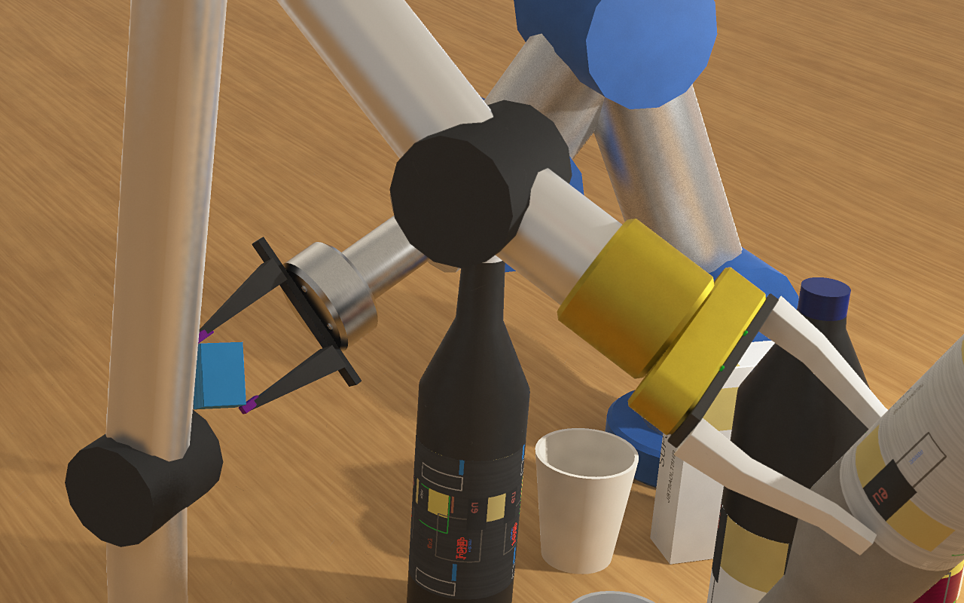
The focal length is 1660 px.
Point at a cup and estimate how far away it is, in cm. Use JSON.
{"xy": [580, 500], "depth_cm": 123.4}
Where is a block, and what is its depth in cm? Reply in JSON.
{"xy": [219, 376], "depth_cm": 121.1}
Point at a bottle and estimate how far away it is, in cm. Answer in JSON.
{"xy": [469, 453], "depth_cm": 111.1}
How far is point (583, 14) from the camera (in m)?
1.183
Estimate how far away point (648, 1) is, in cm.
118.6
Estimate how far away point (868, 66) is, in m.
2.692
